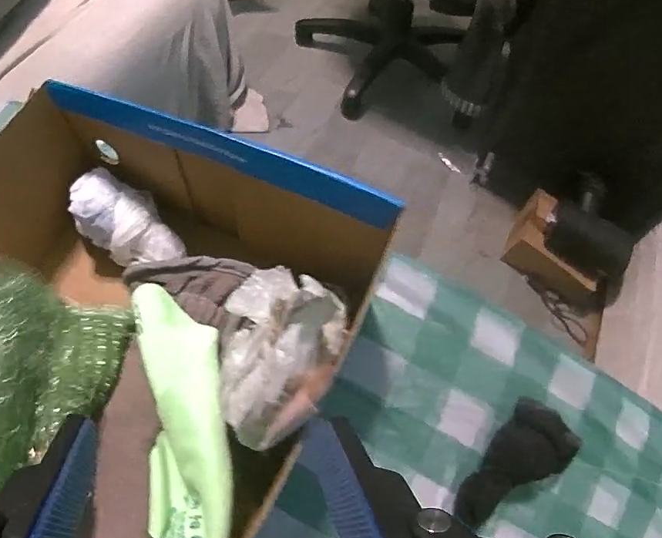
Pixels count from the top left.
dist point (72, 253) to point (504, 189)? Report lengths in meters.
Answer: 1.25
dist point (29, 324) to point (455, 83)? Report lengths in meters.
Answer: 1.27
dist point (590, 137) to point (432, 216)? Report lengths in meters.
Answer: 0.49
